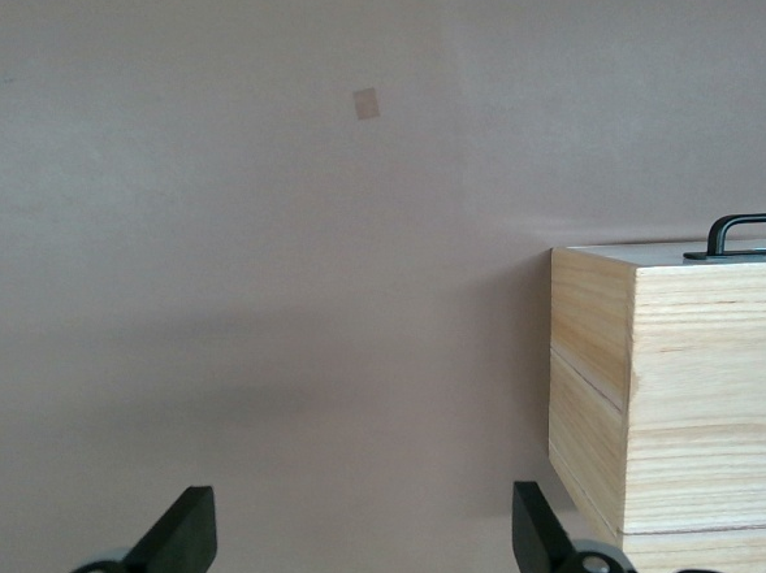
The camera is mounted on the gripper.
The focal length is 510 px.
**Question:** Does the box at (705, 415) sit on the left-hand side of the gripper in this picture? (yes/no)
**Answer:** no

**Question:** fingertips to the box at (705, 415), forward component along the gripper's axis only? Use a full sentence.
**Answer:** Counting only the direction the gripper points, the box at (705, 415) is ahead of the jaw tips by 0.209 m.

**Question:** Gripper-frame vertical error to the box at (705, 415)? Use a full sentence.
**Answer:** The up/down offset of the box at (705, 415) from the tool axis, in the end effector's frame, is 0.040 m down.

